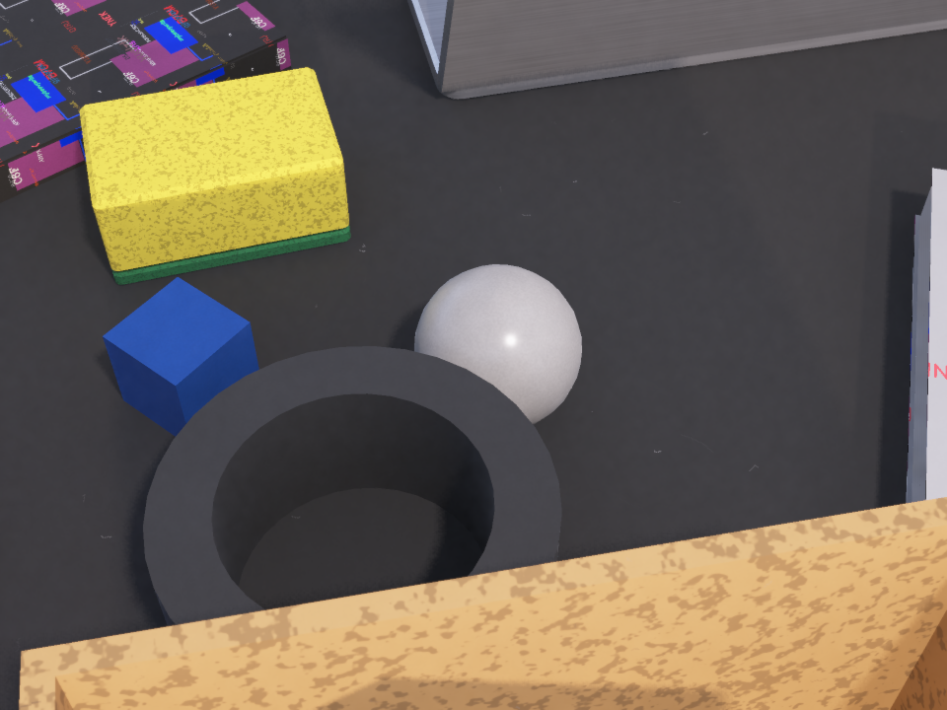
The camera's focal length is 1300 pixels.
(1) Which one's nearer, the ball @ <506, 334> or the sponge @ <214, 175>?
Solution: The ball.
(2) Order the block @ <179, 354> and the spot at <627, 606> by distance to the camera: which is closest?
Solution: The spot at <627, 606>.
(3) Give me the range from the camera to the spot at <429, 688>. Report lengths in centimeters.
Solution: 27.4 cm.
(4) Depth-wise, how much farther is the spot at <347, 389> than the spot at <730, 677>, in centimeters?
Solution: 7.7 cm.
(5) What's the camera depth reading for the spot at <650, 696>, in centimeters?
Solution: 29.8 cm.
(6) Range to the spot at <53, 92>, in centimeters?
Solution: 51.2 cm.
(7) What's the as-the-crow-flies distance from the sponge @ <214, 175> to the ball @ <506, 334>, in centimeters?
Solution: 12.8 cm.
